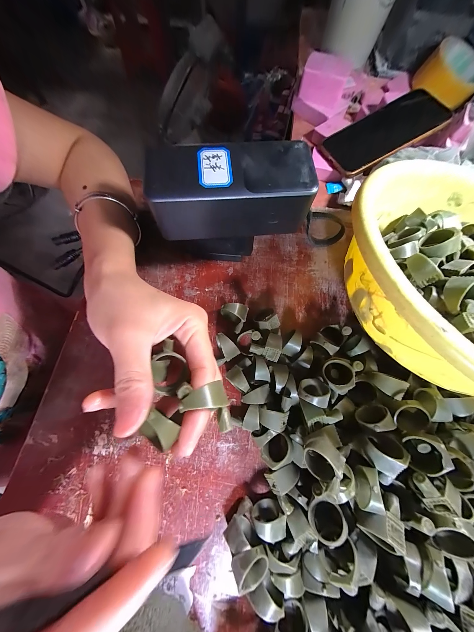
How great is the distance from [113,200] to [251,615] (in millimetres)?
356

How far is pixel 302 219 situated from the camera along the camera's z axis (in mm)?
174

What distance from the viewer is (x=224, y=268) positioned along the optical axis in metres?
0.237

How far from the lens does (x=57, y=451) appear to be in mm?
181

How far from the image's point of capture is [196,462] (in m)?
0.183

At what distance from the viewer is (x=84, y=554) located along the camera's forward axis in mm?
78

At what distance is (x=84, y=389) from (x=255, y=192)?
0.231 meters

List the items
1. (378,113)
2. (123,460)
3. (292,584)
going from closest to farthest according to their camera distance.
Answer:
(123,460) → (292,584) → (378,113)

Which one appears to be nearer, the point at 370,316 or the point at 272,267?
the point at 370,316

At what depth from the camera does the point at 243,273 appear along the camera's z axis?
0.237 m

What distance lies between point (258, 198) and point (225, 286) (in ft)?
0.336

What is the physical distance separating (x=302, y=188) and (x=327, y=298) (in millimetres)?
121

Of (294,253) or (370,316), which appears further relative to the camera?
(294,253)

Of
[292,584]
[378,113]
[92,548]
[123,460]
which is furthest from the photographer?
[378,113]

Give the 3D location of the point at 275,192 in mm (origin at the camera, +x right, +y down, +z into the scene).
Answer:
(28, -89, 147)

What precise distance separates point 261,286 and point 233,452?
16.7cm

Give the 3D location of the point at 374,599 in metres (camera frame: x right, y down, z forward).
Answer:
(0.089, 0.183, 0.132)

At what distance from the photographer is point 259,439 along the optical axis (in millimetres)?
168

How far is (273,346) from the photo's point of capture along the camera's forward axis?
0.615 ft

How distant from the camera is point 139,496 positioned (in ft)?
0.328

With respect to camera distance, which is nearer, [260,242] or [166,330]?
[166,330]

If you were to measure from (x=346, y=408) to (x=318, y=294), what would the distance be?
11.8 cm

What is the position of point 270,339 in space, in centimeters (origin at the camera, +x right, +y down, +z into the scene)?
(3.2, 2.2, 19.1)
